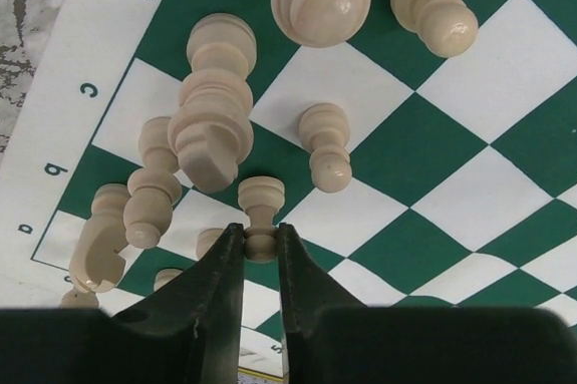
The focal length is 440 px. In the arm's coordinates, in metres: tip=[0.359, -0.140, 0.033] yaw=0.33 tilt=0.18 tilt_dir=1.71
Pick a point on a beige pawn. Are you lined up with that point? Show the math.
Beige pawn: pixel (430, 11)
Going straight down, the gripper lands at: (261, 200)
Error right in the picture ≈ 0.039 m
Error up in the picture ≈ 0.077 m
Picture right, in the arm's axes = (cos(yaw), sin(yaw)) = (cos(0.33), sin(0.33)) = (0.946, 0.324)
Picture up, in the arm's axes = (-sin(yaw), cos(yaw)) = (-0.324, 0.946)
Move = error right · picture right + error up · picture up = 0.039 · (0.946, 0.324) + 0.077 · (-0.324, 0.946) = (0.012, 0.085) m
New position = tip + move = (0.359, -0.140) + (0.012, 0.085) = (0.371, -0.055) m
Distance to move = √(0.012² + 0.085²) = 0.086 m
Lined up (within 0.02 m)? 0.086 ≥ 0.02, so no
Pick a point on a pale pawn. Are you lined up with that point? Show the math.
Pale pawn: pixel (324, 122)
Going straight down, the gripper lands at: (261, 200)
Error right in the picture ≈ 0.020 m
Error up in the picture ≈ 0.037 m
Picture right, in the arm's axes = (cos(yaw), sin(yaw)) = (cos(0.33), sin(0.33)) = (0.946, 0.324)
Picture up, in the arm's axes = (-sin(yaw), cos(yaw)) = (-0.324, 0.946)
Move = error right · picture right + error up · picture up = 0.020 · (0.946, 0.324) + 0.037 · (-0.324, 0.946) = (0.007, 0.041) m
New position = tip + move = (0.359, -0.140) + (0.007, 0.041) = (0.366, -0.099) m
Distance to move = √(0.007² + 0.041²) = 0.042 m
Lined up (within 0.02 m)? 0.042 ≥ 0.02, so no
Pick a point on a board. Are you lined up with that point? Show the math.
Board: pixel (522, 198)
Going straight down, the gripper lands at: (261, 200)
Error right in the picture ≈ 0.099 m
Error up in the picture ≈ -0.001 m
Picture right, in the arm's axes = (cos(yaw), sin(yaw)) = (cos(0.33), sin(0.33)) = (0.946, 0.324)
Picture up, in the arm's axes = (-sin(yaw), cos(yaw)) = (-0.324, 0.946)
Move = error right · picture right + error up · picture up = 0.099 · (0.946, 0.324) + (-0.001) · (-0.324, 0.946) = (0.094, 0.031) m
New position = tip + move = (0.359, -0.140) + (0.094, 0.031) = (0.453, -0.109) m
Distance to move = √(0.094² + 0.031²) = 0.099 m
Lined up (within 0.02 m)? 0.099 ≥ 0.02, so no
